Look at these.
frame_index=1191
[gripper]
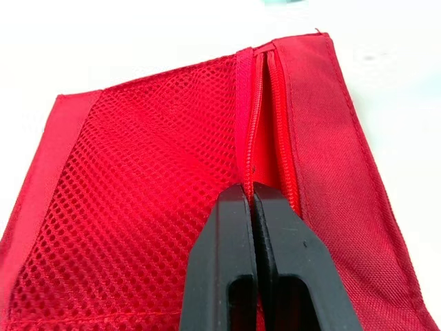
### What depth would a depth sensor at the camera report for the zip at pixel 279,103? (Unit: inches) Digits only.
4.6

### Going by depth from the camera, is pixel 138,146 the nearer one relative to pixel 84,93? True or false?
True

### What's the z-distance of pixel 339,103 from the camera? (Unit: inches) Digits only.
4.8

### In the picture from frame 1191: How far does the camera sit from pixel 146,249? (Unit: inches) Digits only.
4.2

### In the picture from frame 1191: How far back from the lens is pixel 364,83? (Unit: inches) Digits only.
5.8

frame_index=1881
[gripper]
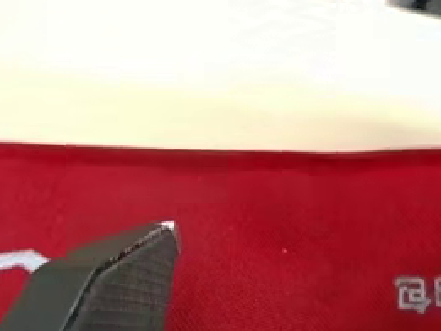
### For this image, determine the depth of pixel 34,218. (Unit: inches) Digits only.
5.5

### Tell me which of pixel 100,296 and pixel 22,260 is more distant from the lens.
pixel 22,260

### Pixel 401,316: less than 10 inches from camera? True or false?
True

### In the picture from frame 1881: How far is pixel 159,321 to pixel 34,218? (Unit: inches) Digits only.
2.2

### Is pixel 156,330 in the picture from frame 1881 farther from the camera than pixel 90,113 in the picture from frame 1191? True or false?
False

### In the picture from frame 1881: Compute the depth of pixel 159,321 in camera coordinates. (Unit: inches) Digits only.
3.7

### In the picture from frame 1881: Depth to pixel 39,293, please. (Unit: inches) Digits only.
3.0

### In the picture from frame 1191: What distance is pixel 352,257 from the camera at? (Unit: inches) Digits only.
3.4

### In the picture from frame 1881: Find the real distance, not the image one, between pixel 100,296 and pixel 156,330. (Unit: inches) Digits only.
0.7

